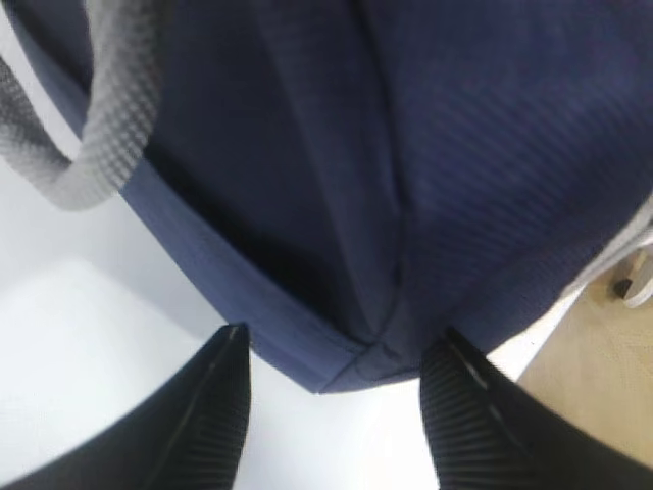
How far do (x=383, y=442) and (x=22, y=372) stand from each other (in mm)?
180

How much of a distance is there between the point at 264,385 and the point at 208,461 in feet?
0.582

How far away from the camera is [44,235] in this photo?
241mm

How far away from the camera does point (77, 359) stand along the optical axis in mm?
235

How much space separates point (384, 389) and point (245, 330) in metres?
0.183

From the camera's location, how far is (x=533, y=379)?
115.4cm

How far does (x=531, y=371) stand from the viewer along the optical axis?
1.157 m

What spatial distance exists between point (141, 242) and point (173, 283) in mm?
26

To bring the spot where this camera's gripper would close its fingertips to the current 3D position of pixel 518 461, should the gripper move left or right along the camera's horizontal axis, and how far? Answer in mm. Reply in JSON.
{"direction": "right", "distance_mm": 23}

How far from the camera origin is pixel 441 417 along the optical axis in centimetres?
10.2

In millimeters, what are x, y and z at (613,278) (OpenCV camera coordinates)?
(732, 126, 1292)

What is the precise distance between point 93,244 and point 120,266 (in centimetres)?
1.7

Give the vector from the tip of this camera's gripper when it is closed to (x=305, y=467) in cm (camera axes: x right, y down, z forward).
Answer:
(-1.3, 8.9, 13.6)

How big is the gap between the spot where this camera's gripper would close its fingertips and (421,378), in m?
0.020

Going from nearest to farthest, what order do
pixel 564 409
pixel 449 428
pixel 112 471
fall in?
pixel 112 471
pixel 449 428
pixel 564 409

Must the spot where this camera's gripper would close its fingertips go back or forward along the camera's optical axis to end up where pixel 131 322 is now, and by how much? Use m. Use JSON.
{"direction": "forward", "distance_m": 0.124}

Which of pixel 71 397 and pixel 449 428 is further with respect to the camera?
pixel 71 397

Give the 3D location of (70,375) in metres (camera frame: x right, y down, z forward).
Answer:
(-0.118, 0.067, 0.233)

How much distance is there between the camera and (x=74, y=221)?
0.246 meters

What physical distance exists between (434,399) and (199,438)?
0.050m

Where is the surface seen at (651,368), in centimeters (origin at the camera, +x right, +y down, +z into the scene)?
(81.9, 35.2, 127.7)

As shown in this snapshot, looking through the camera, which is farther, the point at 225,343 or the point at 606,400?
the point at 606,400

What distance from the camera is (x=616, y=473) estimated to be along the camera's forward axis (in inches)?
2.46

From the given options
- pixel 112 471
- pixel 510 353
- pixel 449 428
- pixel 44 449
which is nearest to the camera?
pixel 112 471

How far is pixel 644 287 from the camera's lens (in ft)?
3.963

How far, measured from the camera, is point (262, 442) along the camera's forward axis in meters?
0.253
